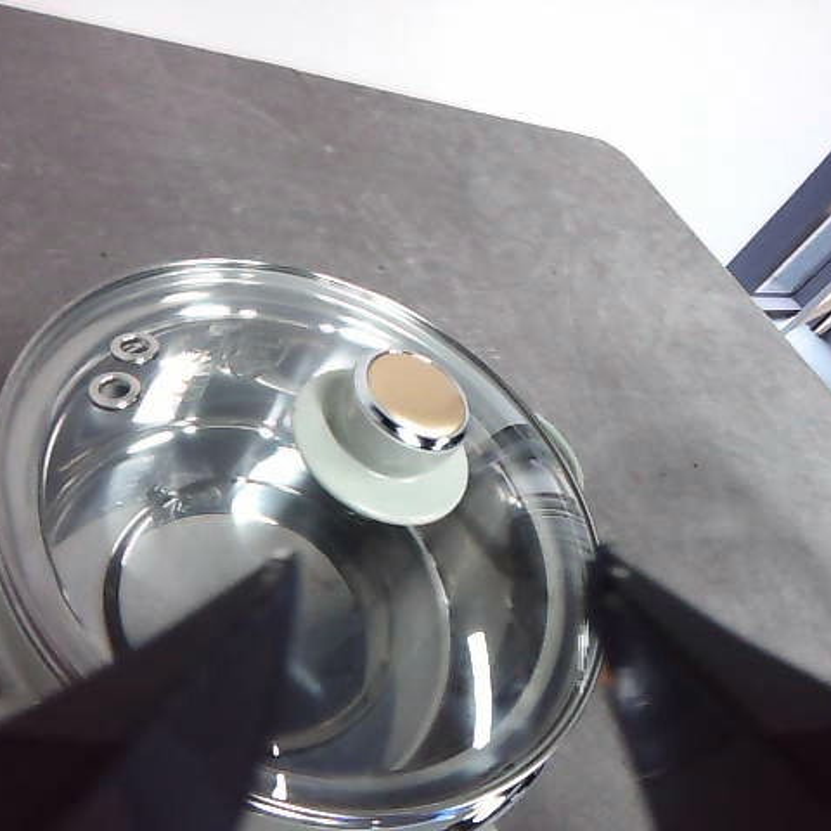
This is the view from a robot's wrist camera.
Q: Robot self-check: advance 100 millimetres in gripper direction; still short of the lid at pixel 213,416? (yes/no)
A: Yes.
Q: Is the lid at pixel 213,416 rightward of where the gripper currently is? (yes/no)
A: No.
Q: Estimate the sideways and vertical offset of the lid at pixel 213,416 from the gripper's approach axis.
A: 105 millimetres left, 54 millimetres down.
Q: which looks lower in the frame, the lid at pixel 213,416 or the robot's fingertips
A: The robot's fingertips.
